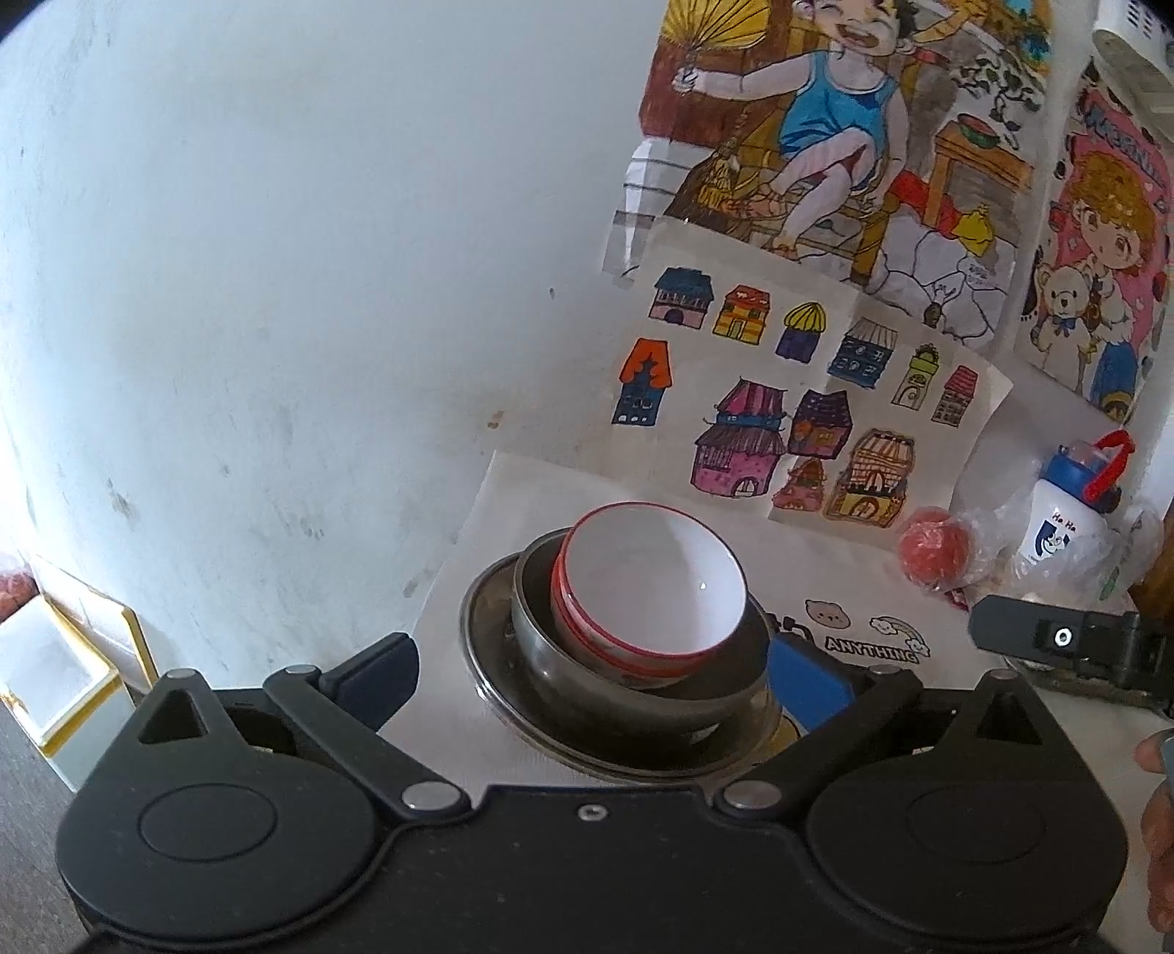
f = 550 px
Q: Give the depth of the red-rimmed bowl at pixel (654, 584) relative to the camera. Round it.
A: 25 cm
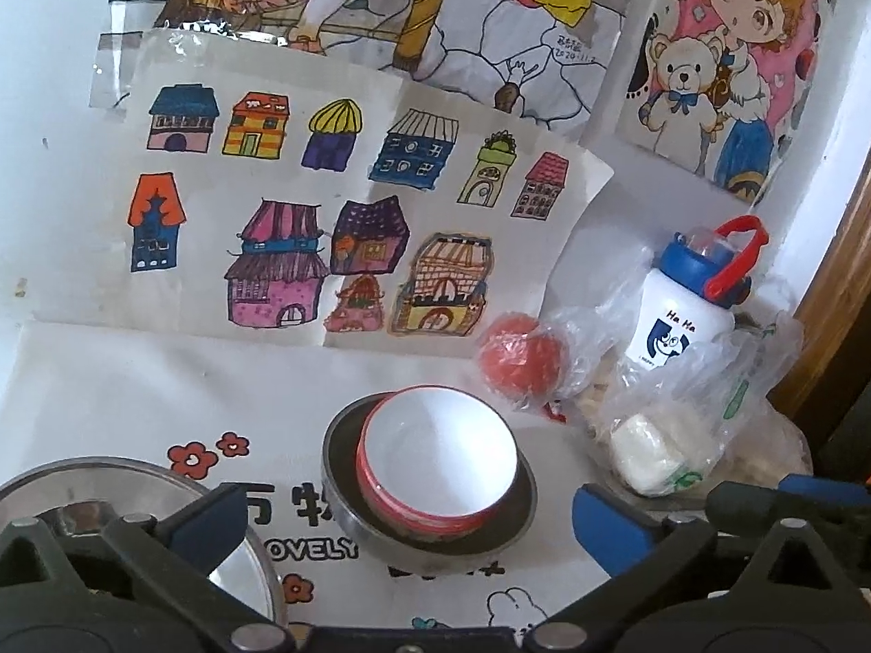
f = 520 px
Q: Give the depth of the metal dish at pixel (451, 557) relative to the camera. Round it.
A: 25 cm
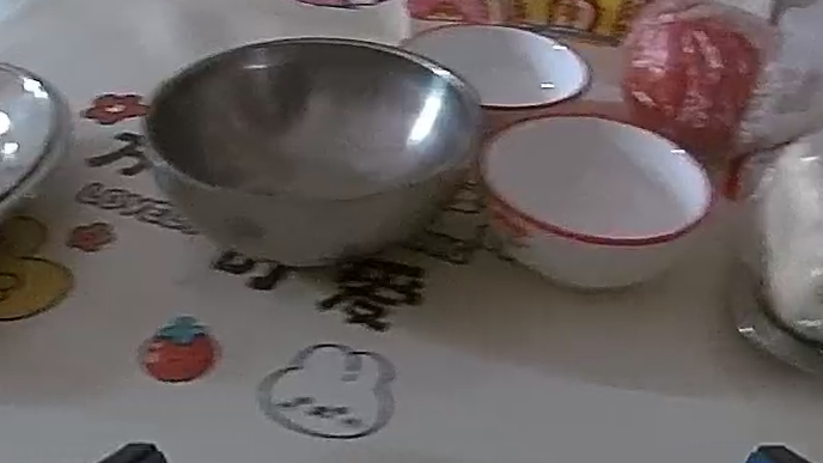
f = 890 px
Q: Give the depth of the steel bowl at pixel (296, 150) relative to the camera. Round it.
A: 34 cm
